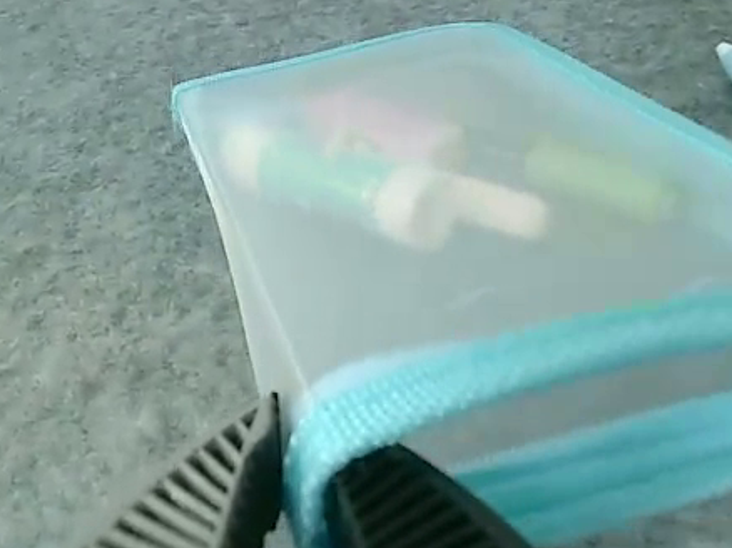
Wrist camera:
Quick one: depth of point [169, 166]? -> Depth: 269 millimetres.
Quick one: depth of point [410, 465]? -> Depth: 105 millimetres.
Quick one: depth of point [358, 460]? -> Depth: 107 millimetres.
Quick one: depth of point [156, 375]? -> Depth: 220 millimetres.
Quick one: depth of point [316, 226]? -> Depth: 200 millimetres.
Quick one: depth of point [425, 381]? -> Depth: 110 millimetres.
